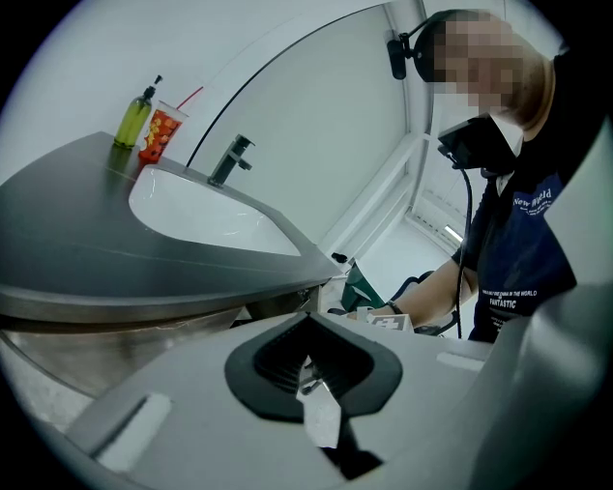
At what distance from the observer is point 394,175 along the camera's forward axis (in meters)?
1.604

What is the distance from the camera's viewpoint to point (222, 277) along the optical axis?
0.163 m

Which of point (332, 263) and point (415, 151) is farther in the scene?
point (415, 151)

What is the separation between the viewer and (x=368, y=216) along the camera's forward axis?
2.506m

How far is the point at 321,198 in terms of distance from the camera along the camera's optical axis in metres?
1.284

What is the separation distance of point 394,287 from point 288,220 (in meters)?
4.334

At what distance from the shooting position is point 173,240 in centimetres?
14.7

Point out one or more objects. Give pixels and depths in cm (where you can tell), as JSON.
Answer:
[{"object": "faucet", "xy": [231, 158], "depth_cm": 38.0}, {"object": "red cup", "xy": [160, 132]}, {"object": "green soap bottle", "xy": [134, 117]}]

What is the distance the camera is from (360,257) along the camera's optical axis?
3270 mm

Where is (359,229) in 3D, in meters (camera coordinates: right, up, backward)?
(0.973, 0.285, -2.606)

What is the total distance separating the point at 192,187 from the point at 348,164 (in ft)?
4.127

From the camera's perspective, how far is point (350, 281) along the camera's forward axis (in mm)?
2273

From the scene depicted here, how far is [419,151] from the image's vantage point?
163.3cm

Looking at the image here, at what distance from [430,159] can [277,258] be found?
2.777m

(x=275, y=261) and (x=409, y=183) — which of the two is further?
(x=409, y=183)

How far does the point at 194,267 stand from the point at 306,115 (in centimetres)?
95.1

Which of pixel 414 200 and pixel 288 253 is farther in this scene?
pixel 414 200

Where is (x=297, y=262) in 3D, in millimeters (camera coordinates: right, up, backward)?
(-23, -44, -369)
